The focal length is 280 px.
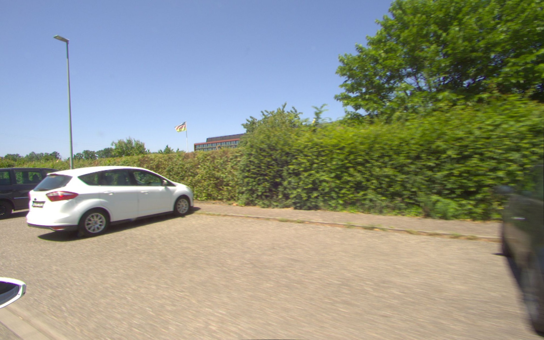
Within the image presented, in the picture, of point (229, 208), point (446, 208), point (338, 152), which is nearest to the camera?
point (446, 208)

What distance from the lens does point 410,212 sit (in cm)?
716

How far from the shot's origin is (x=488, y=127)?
260 inches

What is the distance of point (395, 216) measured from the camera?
23.7 ft

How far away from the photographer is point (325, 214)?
25.5 ft

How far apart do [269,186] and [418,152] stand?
15.0 ft

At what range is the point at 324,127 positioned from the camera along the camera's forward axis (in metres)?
9.48

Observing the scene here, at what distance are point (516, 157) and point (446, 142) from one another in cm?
139

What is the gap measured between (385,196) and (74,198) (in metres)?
7.64

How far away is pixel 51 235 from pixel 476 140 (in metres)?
10.3

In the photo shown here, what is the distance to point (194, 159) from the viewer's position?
452 inches

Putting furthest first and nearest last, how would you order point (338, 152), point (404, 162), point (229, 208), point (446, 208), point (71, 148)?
point (71, 148), point (229, 208), point (338, 152), point (404, 162), point (446, 208)

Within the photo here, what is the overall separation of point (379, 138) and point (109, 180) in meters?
7.22

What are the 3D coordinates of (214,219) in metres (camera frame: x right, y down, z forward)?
(-1.67, 1.22, 8.04)

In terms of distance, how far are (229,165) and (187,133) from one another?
17.5 metres

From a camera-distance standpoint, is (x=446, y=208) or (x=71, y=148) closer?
(x=446, y=208)

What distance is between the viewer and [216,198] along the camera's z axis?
37.0 feet

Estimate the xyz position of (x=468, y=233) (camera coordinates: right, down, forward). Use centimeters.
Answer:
(384, 110, 546)

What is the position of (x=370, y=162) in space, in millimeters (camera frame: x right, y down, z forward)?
(2730, -345, 7765)

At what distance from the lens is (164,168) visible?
12.7 m

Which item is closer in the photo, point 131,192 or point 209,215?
point 131,192

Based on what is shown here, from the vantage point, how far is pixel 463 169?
6490mm

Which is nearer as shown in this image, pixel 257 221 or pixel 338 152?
pixel 257 221
